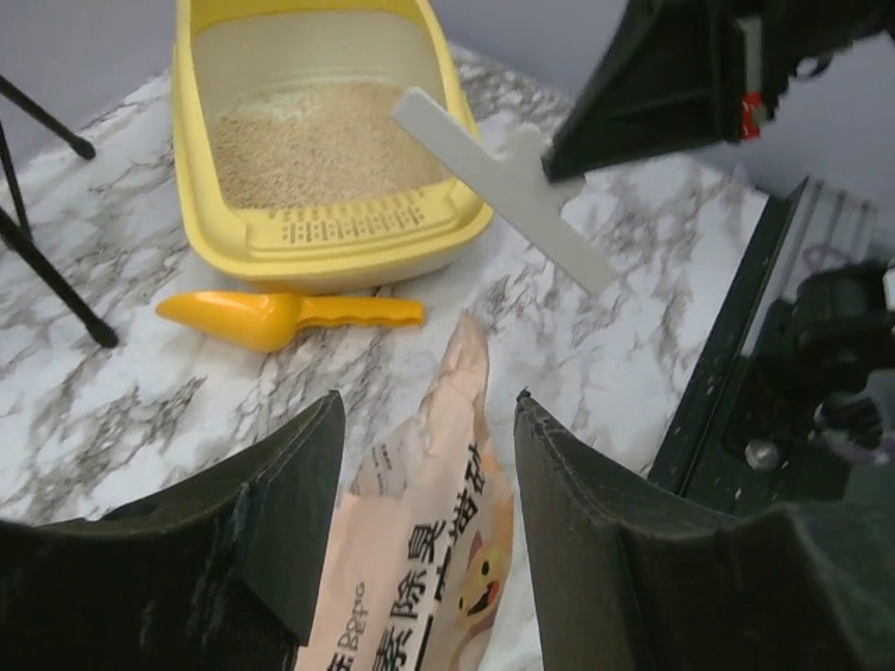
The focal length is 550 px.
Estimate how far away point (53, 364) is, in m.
0.475
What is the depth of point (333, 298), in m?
0.497
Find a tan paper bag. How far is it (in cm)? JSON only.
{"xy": [421, 537], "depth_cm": 28.1}
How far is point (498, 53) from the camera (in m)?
0.772
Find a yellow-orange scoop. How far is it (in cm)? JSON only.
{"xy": [262, 322], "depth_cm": 46.1}
